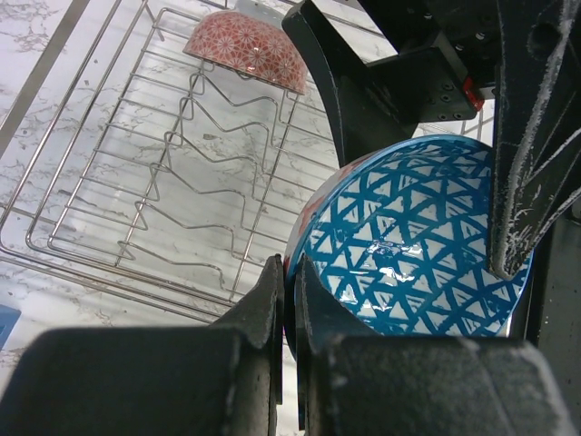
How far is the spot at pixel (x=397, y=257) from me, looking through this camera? 188 millimeters.
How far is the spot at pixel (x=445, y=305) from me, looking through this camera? 182 millimeters.
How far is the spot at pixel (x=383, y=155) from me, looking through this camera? 131 millimeters.
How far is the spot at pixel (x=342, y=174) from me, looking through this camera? 133 millimeters.
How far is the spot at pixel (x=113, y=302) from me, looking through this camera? 336 millimeters.
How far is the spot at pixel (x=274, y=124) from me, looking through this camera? 402 millimeters.
